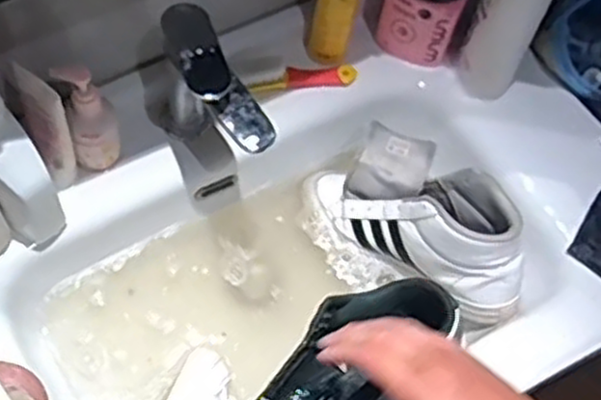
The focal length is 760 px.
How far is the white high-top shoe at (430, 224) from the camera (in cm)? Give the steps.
Edges: (318, 175), (514, 314)
Actual span across the line of sight: about 26.3 cm
Apparent span = sqrt((514 - 318)^2 + (314 - 175)^2) = 240 px
Depth = focal length * actual span / apparent span = 760 * 26.3 / 240 = 83.3 cm
